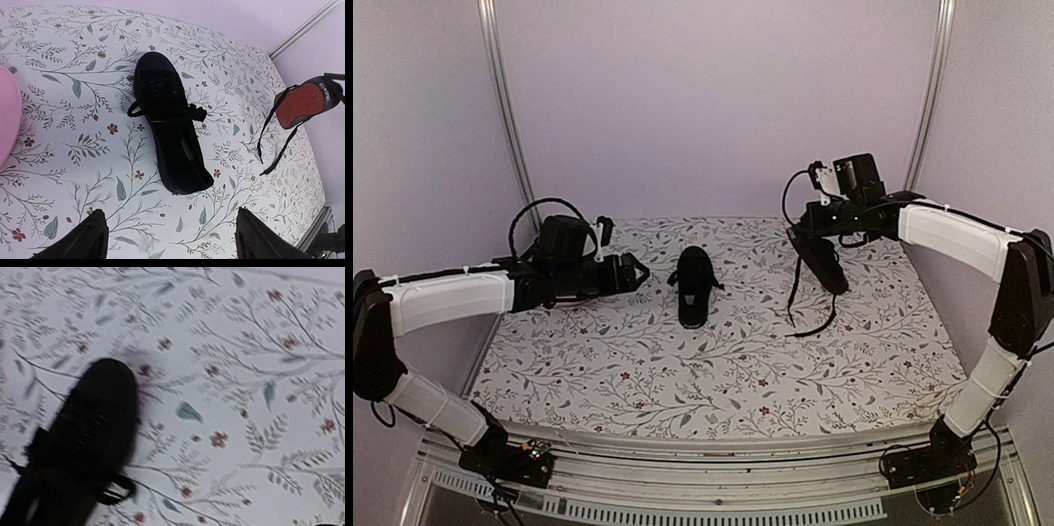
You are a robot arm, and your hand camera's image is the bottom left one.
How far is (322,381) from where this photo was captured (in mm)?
359

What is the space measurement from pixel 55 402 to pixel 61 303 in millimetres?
175

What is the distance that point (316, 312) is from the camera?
1.314 ft

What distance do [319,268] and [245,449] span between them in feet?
0.780

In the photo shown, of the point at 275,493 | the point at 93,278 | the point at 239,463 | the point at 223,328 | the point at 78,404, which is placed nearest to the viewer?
the point at 275,493

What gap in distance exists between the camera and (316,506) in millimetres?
303

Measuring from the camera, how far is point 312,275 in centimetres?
42.2

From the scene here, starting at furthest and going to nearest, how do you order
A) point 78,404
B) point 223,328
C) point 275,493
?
point 223,328 → point 78,404 → point 275,493

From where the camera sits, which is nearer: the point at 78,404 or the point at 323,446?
the point at 323,446

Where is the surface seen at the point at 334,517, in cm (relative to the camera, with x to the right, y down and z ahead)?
(13.8, 10.8, 29.3)

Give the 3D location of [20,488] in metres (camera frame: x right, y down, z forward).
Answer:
(-0.150, 0.088, 0.339)

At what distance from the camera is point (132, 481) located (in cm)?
36.9

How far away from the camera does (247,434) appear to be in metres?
0.357

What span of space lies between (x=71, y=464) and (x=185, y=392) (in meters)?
0.143

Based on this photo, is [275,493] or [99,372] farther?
[99,372]

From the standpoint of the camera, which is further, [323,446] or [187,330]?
[187,330]

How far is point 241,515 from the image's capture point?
0.322 metres

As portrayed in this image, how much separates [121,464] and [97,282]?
29.8cm

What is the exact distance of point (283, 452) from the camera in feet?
1.106

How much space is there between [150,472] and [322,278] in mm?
306

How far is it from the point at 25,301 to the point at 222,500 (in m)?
0.457

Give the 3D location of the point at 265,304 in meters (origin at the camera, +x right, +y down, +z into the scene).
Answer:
(0.110, -0.110, 0.428)

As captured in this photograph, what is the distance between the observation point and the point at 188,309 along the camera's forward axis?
46.0 cm
